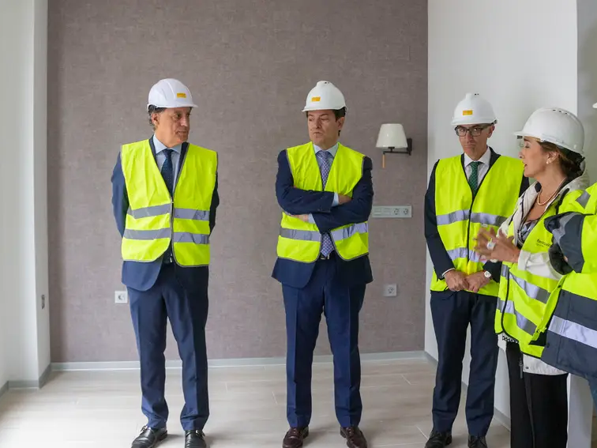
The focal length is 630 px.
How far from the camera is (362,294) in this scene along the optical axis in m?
3.22

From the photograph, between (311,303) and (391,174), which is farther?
(391,174)

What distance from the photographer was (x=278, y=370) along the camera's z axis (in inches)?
175

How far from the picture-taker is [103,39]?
4.25 m

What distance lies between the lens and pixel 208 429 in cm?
340

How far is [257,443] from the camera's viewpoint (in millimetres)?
3206

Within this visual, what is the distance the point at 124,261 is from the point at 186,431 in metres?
0.89

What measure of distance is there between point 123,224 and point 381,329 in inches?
89.6

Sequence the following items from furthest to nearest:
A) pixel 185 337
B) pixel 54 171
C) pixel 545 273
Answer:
1. pixel 54 171
2. pixel 185 337
3. pixel 545 273

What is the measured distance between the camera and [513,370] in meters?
2.34

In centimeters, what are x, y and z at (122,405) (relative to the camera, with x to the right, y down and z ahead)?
(-104, 107, 372)

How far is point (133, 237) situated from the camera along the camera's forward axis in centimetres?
302

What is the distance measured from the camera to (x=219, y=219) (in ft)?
14.5

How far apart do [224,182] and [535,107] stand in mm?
2141

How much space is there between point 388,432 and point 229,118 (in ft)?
7.61

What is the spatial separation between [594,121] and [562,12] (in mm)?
539

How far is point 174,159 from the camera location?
3.06 meters

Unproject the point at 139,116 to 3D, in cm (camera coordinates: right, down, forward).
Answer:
(-108, -73, 430)

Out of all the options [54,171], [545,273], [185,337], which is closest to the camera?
[545,273]

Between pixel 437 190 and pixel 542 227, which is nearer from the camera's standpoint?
pixel 542 227

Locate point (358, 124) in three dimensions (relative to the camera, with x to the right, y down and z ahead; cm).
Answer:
(43, -71, 453)

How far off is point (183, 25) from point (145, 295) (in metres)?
2.13

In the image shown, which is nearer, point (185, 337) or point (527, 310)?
point (527, 310)
